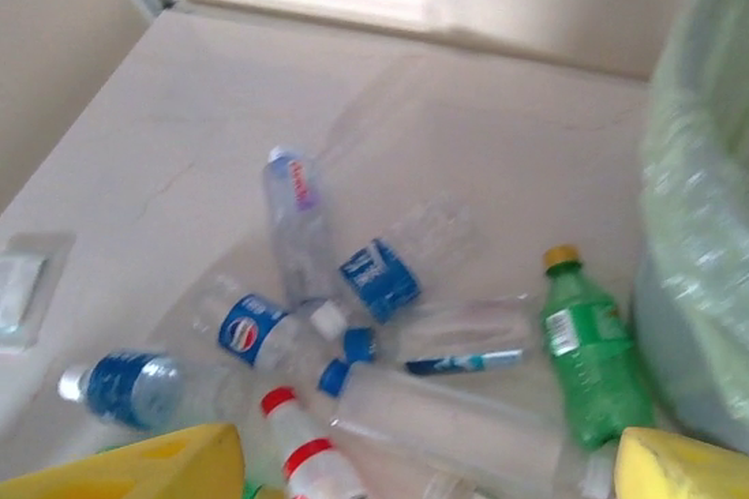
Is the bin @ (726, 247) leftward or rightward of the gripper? right
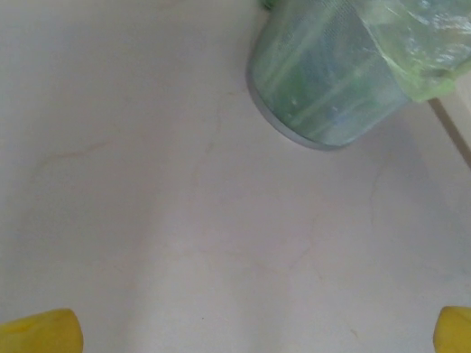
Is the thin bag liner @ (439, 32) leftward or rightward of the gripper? right
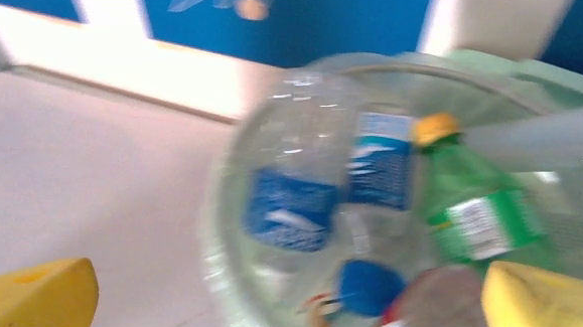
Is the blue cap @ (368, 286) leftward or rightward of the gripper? right
